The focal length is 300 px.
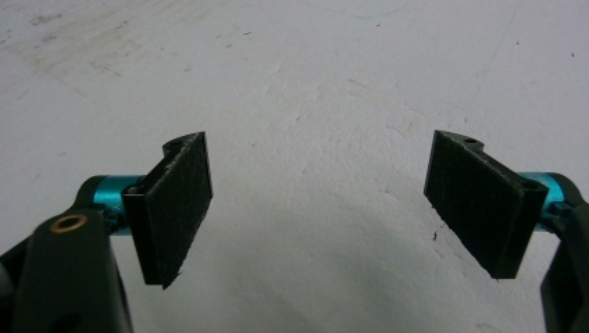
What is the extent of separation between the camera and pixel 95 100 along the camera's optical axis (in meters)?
0.166

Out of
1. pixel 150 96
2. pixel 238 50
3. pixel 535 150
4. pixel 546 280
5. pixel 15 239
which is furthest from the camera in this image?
pixel 238 50

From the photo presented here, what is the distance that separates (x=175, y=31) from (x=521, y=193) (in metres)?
0.216

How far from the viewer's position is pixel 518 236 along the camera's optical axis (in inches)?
2.88

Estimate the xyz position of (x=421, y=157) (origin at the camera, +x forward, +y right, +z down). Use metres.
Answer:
(0.144, 0.061, -0.005)

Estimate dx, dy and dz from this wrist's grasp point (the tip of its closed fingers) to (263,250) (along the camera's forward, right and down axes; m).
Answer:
(0.006, -0.021, 0.024)

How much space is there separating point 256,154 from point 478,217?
0.095 metres

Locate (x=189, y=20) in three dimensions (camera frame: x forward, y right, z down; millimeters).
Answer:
(214, -74, -105)

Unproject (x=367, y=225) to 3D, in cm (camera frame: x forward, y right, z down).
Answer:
(12.4, 3.0, 2.4)

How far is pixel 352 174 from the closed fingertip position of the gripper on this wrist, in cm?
3.2

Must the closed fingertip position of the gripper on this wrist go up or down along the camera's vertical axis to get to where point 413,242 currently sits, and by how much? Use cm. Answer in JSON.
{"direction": "down", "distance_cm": 2.2}

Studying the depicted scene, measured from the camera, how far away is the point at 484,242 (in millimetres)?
81

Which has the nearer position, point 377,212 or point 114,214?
point 114,214

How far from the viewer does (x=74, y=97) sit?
0.167 metres

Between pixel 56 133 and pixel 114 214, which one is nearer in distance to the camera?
pixel 114 214

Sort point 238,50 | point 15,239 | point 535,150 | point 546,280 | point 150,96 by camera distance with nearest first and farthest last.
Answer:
point 546,280, point 15,239, point 535,150, point 150,96, point 238,50

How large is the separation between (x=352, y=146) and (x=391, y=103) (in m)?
0.039

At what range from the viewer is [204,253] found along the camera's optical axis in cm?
11.8

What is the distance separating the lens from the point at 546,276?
0.225ft

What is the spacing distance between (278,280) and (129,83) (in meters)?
0.142

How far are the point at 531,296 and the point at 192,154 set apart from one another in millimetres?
128

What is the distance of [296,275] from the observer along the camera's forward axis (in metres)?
0.112

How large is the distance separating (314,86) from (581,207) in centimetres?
12.9

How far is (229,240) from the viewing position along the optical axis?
0.120 metres

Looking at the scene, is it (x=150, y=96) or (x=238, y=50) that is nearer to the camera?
(x=150, y=96)

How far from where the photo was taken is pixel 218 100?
0.167 metres

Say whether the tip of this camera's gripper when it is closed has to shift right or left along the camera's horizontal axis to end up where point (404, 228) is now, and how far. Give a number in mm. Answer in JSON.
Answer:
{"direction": "right", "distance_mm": 37}
